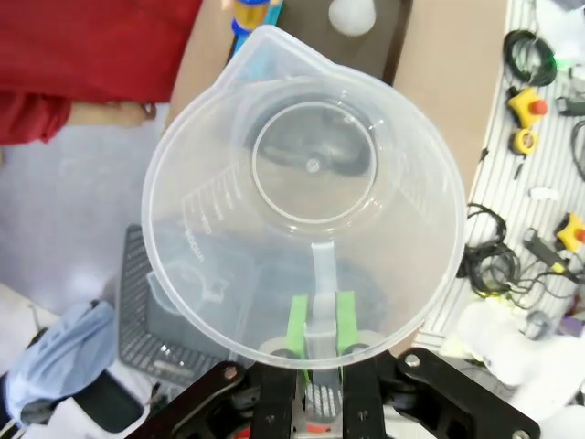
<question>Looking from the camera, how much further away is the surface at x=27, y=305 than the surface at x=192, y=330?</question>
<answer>106.0cm.</answer>
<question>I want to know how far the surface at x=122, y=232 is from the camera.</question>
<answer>158.2cm.</answer>
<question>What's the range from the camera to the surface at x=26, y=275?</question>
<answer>168.1cm.</answer>
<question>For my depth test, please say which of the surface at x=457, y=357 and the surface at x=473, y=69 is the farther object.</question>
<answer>The surface at x=457, y=357.</answer>
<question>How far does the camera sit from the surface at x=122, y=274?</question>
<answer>50.5cm.</answer>
